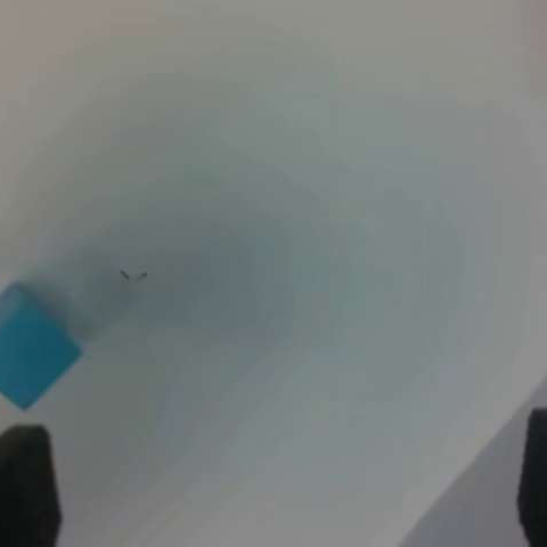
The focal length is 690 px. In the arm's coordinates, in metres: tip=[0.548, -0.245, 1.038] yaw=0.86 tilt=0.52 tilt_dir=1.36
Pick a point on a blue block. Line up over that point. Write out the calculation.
Blue block: at (11, 344)
Where the gripper would land: (6, 256)
Offset right in the image: about -0.005 m
Offset up in the image: about -0.039 m
Image right, in the arm's axes = (cos(yaw), sin(yaw)) = (cos(0.86), sin(0.86)) = (0.652, 0.758)
Image up, in the arm's axes = (-sin(yaw), cos(yaw)) = (-0.758, 0.652)
Move = offset right * image right + offset up * image up = -0.005 * (0.652, 0.758) + (-0.039) * (-0.758, 0.652) = (0.026, -0.029) m
Goal = tip + move = (0.548, -0.245) + (0.026, -0.029) = (0.574, -0.274) m
Distance to move = sqrt(0.026^2 + (-0.029)^2) = 0.039 m
Already lined up (within 0.02 m)? 0.039 >= 0.02, so no
